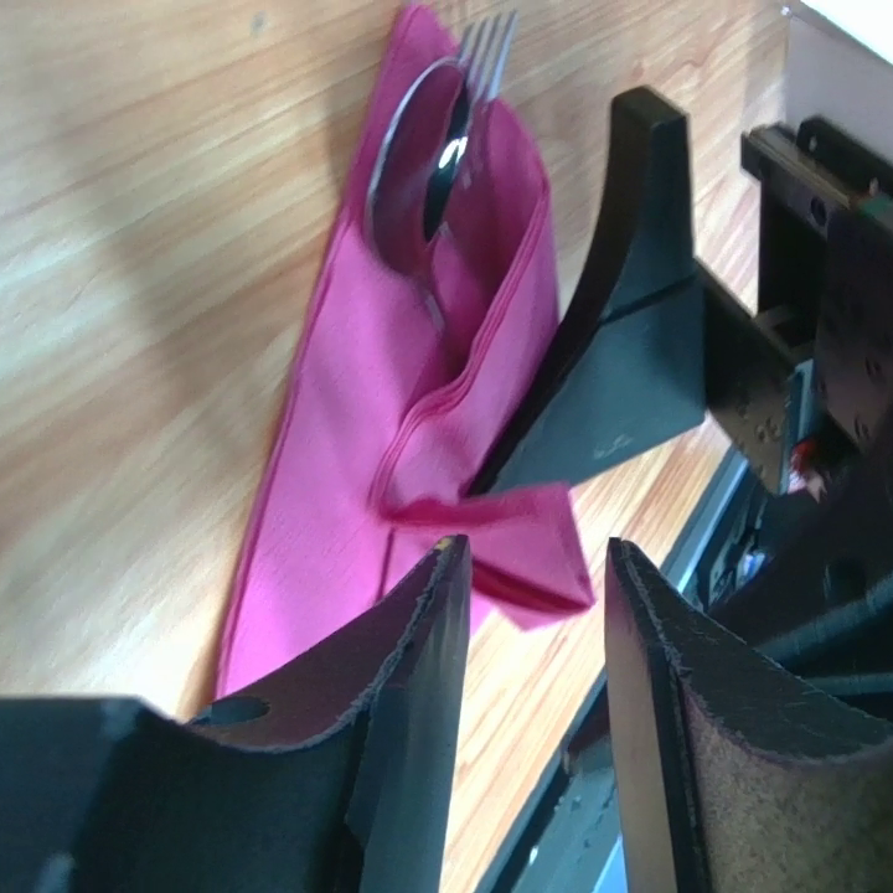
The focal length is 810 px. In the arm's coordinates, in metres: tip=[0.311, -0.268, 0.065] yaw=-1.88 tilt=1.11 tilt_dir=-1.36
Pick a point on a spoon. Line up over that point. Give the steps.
Spoon: pixel (411, 159)
Going straight down, the gripper lands at: (307, 485)
Error right in the picture: about 0.032 m
Error up in the picture: about 0.066 m
Picture right, in the arm's axes = (cos(yaw), sin(yaw)) = (cos(-1.88), sin(-1.88)) = (-0.304, -0.953)
Picture up, in the arm's axes = (-sin(yaw), cos(yaw)) = (0.953, -0.304)
Move = error right * picture right + error up * picture up = 0.032 * (-0.304, -0.953) + 0.066 * (0.953, -0.304) = (0.053, -0.051) m
Target = tip + move = (0.311, -0.268) + (0.053, -0.051) = (0.364, -0.319) m
Length of the move = sqrt(0.053^2 + (-0.051)^2) = 0.074 m
Already lined up (within 0.02 m)? 0.074 >= 0.02, so no
